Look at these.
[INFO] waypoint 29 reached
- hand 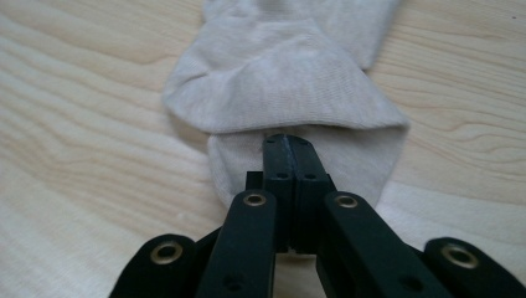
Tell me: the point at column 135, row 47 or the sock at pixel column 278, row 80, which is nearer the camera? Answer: the sock at pixel column 278, row 80
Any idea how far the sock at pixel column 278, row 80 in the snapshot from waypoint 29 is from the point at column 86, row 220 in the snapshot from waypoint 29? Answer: 9.2 cm
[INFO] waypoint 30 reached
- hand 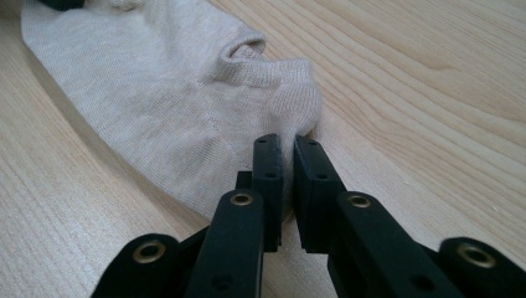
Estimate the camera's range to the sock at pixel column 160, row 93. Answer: 11.3 cm
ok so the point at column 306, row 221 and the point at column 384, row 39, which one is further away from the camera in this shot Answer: the point at column 384, row 39
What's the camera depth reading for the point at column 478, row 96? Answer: 15.2 cm
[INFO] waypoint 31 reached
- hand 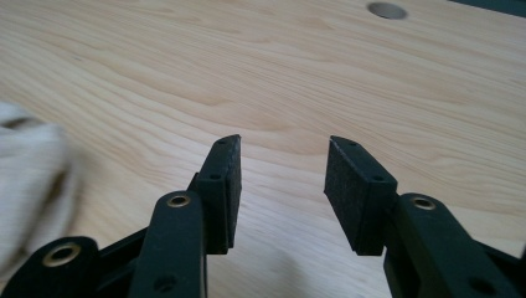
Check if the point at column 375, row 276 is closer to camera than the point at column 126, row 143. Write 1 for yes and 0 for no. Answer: 1
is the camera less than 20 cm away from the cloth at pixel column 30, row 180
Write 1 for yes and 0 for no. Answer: 1
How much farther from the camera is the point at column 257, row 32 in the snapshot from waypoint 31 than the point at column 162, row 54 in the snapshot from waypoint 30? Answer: 14.0 cm
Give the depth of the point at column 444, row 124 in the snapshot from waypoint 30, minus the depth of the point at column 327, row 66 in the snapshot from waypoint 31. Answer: -10.1 cm
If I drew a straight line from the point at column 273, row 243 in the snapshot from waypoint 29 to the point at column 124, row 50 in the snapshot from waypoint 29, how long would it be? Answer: 13.8 cm
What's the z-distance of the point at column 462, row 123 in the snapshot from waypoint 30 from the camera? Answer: 14.1 cm
